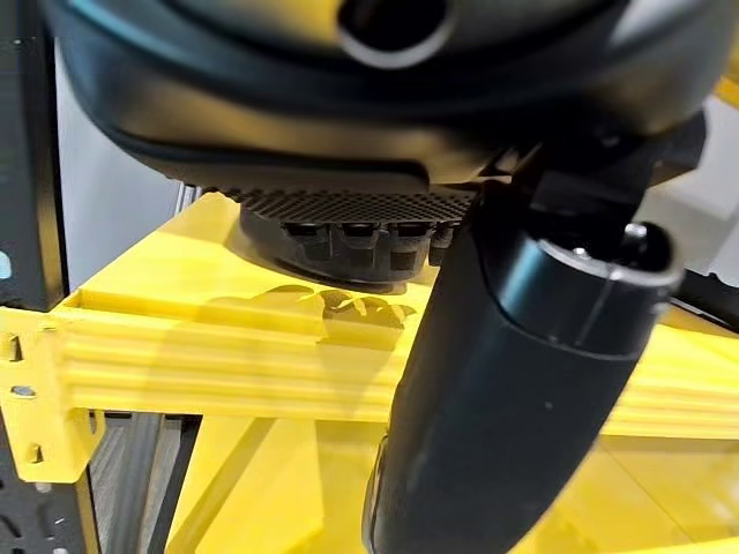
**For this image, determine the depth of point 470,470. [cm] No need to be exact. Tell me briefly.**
In this image, the depth of point 470,470 is roughly 6 cm.

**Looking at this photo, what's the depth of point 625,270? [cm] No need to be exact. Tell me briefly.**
Point 625,270 appears at a camera distance of 5 cm.

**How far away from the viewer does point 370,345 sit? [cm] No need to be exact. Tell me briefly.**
Along the camera's viewing axis, point 370,345 is 15 cm out.

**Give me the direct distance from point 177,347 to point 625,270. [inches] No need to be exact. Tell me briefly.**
A straight line from point 177,347 to point 625,270 would be 6 in long.

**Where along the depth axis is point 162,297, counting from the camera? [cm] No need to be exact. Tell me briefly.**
Relative to the camera, point 162,297 sits at a depth of 14 cm.

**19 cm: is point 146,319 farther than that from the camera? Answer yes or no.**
No

